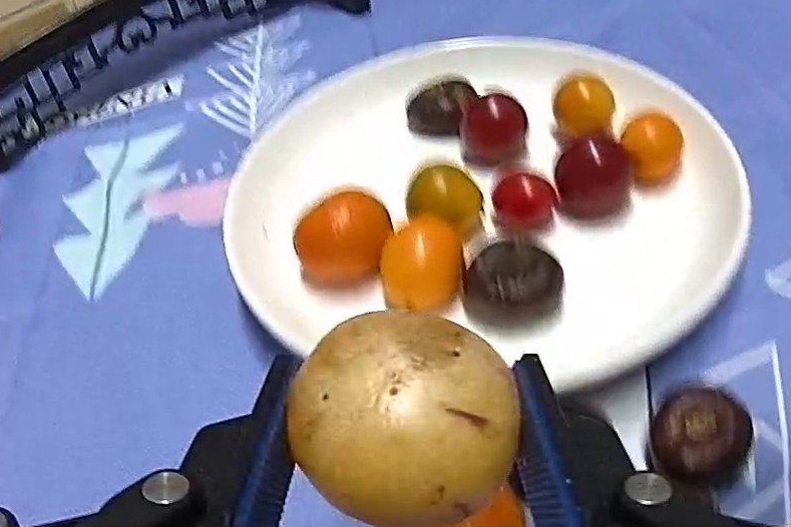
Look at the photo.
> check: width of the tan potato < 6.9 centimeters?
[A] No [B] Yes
[B] Yes
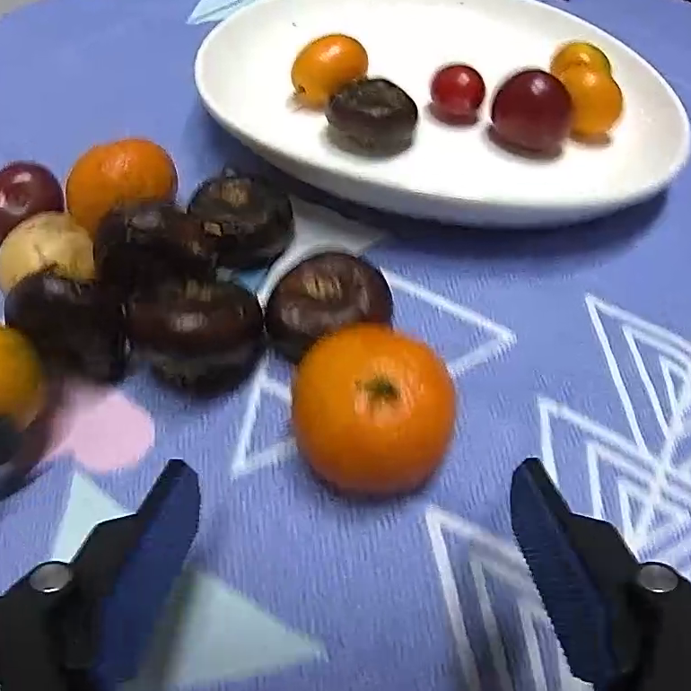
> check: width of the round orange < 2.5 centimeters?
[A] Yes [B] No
[B] No
